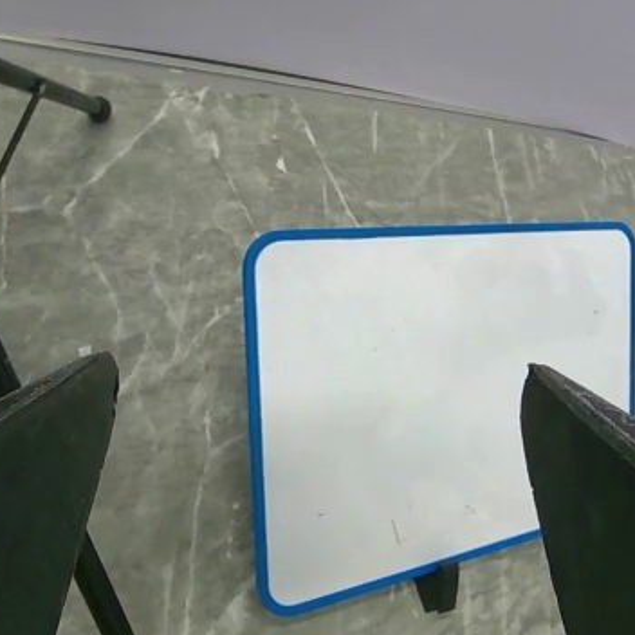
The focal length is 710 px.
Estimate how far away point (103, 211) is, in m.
0.512
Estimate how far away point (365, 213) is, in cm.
62.7
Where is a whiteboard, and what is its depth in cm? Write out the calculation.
Position in the image: (394, 338)
Endpoints: (438, 227), (449, 561)
Span in the image = √((449 - 438)² + (561 - 227)²) = 334 px
True span ≈ 20.6 cm
Depth = focal length · true span / span in the image = 710 · 20.6 / 334 = 43.8 cm
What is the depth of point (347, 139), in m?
0.676
